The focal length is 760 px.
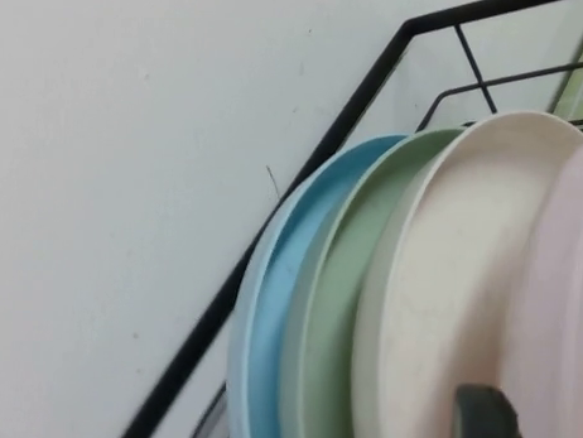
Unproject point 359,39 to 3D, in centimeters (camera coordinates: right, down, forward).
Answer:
(4.0, -10.5, 45.1)

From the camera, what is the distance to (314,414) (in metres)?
0.21

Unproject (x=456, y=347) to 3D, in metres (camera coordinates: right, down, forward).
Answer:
(0.053, 0.042, 0.243)

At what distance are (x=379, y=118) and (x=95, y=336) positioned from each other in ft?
0.71

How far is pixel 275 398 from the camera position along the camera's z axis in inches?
8.92

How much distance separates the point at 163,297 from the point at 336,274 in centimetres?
14.6

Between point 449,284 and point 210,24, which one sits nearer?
point 449,284

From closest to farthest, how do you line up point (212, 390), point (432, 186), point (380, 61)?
point (432, 186) < point (212, 390) < point (380, 61)

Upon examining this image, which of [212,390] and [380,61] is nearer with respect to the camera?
[212,390]

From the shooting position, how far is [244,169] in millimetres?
389

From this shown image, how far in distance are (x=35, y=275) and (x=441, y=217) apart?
168 mm

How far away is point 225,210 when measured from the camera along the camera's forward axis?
38.0cm

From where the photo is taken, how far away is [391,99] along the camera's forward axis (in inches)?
18.34

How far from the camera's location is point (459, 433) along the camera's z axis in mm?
93

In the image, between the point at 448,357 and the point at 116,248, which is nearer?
the point at 448,357

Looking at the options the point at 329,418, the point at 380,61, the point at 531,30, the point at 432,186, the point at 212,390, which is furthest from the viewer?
the point at 531,30

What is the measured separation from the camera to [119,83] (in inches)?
13.39

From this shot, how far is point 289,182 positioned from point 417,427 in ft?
0.67

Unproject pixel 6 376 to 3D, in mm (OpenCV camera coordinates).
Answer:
(-112, 63, 307)

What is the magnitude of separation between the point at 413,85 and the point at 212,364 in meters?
0.22

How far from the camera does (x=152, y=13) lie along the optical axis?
0.35m

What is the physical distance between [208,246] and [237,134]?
5.9 cm

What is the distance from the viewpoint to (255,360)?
8.98 inches
